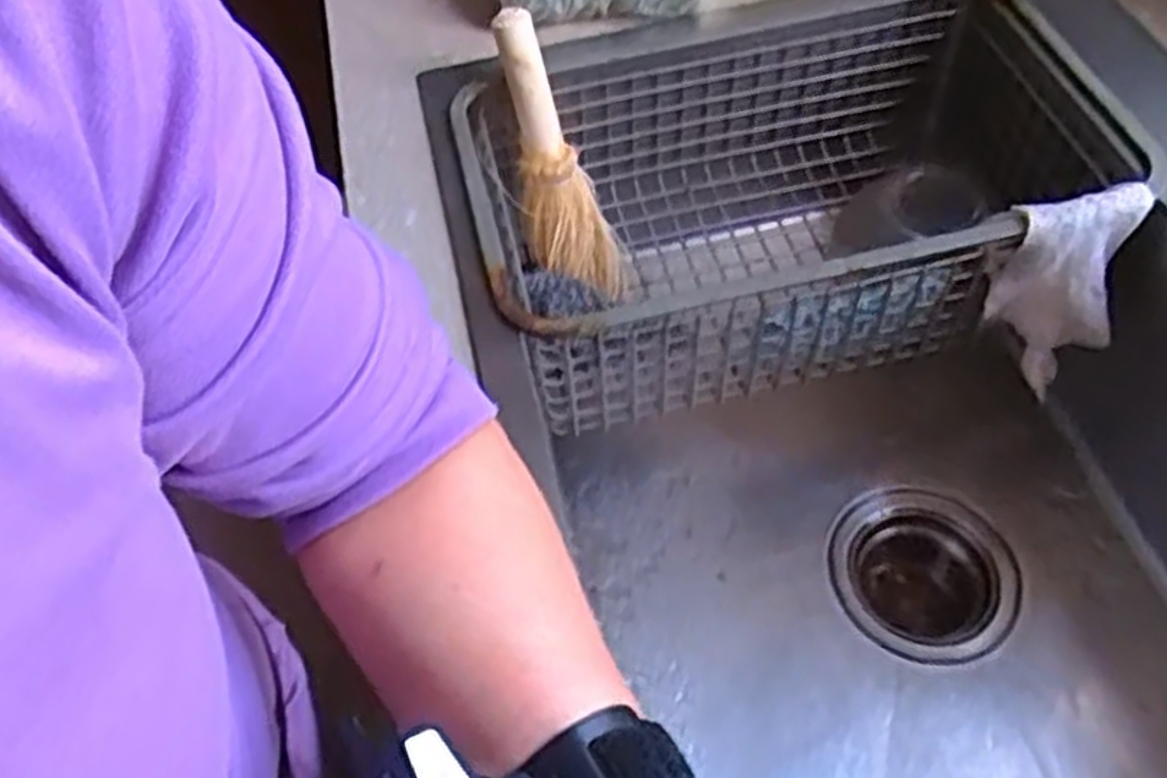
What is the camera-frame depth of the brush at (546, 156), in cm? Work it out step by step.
Edges: (497, 13), (609, 302)
Physical size across the line of sight: about 20.1 cm
Apparent size = sqrt((609 - 497)^2 + (302 - 13)^2) = 310 px
Focal length: about 1020 px
Depth = focal length * physical size / apparent size = 1020 * 20.1 / 310 = 66.1 cm
